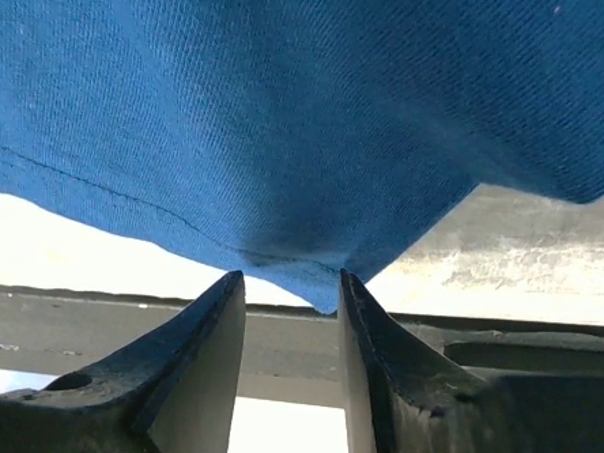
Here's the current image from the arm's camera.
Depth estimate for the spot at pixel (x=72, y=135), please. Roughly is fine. 12 centimetres.
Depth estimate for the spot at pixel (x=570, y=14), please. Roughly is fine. 7 centimetres.
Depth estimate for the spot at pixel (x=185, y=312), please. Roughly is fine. 11 centimetres.
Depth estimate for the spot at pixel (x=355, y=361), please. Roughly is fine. 10 centimetres.
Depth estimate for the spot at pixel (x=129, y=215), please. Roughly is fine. 15 centimetres.
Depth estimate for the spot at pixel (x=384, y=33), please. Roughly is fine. 8 centimetres.
